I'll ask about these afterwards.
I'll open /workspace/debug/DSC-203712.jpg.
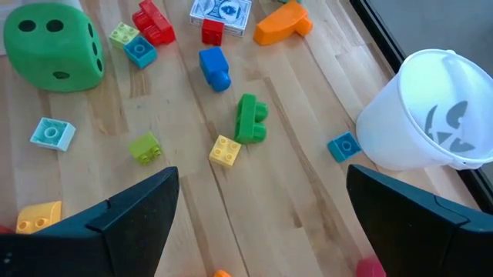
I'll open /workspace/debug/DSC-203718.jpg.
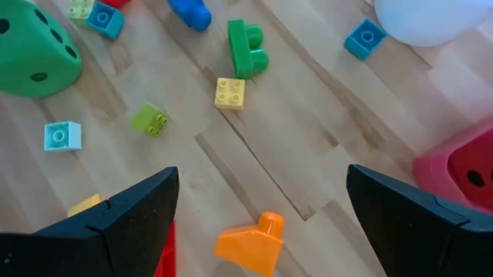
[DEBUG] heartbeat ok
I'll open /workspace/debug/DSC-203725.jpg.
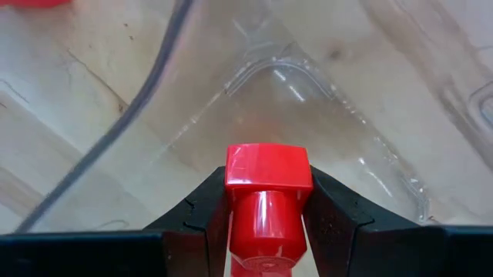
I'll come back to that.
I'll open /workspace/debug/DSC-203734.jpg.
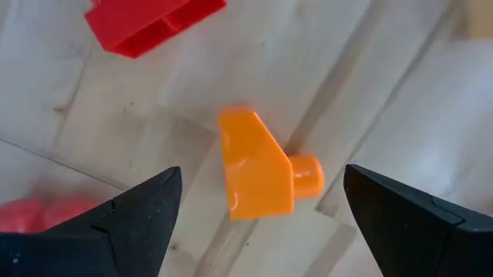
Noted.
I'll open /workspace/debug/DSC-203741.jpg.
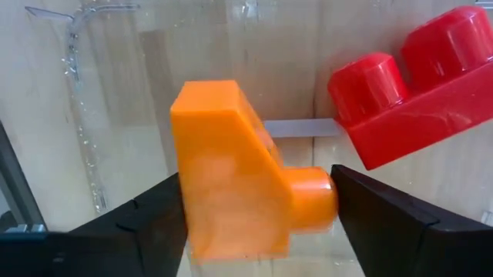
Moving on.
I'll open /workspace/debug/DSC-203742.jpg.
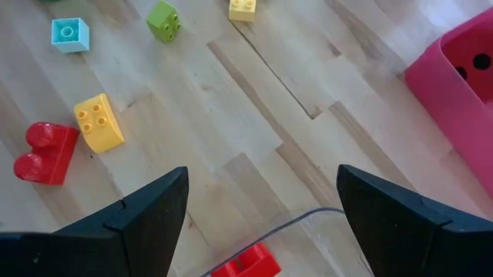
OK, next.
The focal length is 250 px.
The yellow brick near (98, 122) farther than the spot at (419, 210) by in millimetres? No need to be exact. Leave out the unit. 200
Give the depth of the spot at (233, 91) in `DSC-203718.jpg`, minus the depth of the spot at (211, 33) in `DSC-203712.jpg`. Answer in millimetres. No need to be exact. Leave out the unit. -94
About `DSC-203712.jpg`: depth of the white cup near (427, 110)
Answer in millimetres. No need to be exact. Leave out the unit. 379
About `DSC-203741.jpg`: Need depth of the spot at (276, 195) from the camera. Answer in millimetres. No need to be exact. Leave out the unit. 82
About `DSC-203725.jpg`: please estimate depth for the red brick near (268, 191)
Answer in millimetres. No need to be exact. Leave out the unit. 85
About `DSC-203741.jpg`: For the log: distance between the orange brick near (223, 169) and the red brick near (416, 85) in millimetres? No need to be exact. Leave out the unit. 81
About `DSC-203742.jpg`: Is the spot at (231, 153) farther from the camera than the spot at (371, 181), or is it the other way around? spot at (231, 153)
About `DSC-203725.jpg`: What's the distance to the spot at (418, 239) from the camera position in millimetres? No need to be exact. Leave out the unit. 42
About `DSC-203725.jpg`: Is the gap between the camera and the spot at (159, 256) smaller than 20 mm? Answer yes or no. no
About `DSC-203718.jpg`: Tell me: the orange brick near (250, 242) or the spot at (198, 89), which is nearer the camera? orange brick near (250, 242)
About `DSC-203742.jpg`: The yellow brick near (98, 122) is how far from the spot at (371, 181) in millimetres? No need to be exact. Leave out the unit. 271
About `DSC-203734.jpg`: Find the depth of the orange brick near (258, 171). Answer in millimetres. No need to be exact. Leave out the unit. 141
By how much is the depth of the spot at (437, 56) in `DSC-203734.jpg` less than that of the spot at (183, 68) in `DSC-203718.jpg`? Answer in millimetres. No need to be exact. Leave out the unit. 160
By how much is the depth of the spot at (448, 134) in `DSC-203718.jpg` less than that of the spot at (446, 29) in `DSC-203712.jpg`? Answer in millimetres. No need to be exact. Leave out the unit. 1345
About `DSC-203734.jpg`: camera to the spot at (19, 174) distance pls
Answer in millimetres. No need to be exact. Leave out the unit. 165
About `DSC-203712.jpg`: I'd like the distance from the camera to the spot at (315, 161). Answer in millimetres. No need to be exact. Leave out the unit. 360
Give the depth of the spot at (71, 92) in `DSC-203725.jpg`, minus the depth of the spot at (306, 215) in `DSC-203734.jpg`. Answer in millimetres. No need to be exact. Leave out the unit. -46
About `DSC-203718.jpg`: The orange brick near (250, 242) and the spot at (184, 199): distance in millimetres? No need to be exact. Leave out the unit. 94
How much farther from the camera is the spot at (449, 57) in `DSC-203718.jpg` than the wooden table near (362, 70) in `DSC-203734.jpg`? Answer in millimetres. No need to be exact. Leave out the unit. 138
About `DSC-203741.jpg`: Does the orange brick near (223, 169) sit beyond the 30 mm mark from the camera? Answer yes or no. yes
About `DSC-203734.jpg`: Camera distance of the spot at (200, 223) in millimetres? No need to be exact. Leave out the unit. 184
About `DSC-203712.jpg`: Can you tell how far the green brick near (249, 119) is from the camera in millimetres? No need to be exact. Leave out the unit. 332
